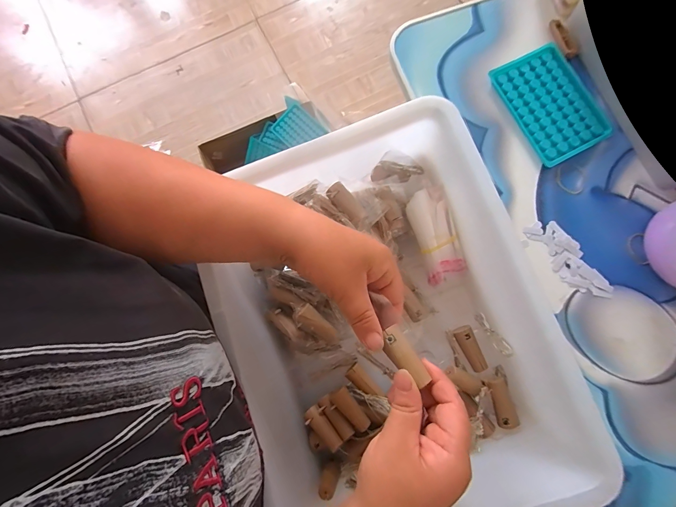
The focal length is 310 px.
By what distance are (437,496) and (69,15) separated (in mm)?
1553

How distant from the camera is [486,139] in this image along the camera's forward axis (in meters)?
0.359

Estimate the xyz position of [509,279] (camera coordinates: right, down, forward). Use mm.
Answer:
(189, 28, 344)

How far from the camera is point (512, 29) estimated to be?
1.271 feet

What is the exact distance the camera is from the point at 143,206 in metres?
0.234

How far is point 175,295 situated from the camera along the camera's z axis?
0.226 metres

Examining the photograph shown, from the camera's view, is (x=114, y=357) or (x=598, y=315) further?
(x=598, y=315)

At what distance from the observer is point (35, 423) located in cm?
14.6

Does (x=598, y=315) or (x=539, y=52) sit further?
(x=539, y=52)

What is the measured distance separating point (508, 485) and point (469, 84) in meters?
0.417

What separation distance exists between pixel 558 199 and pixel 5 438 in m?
0.468

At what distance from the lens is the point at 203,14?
39.05 inches

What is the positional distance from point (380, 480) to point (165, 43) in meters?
1.242

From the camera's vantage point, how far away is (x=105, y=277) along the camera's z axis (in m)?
0.193

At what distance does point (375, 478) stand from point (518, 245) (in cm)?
26.9

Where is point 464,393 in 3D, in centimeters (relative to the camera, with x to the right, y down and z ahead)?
(14.2, 15.7, 35.0)

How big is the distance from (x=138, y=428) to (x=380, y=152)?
30.5 cm

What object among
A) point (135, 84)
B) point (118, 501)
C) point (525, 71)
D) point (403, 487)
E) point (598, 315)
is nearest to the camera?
point (118, 501)

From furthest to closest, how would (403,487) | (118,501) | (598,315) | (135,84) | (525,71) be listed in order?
(135,84) → (525,71) → (598,315) → (403,487) → (118,501)

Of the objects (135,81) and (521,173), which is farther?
(135,81)

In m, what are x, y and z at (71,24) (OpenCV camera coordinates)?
(-0.860, -0.740, 1.012)

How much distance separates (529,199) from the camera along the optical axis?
1.146 ft

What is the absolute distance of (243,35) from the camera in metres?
0.987
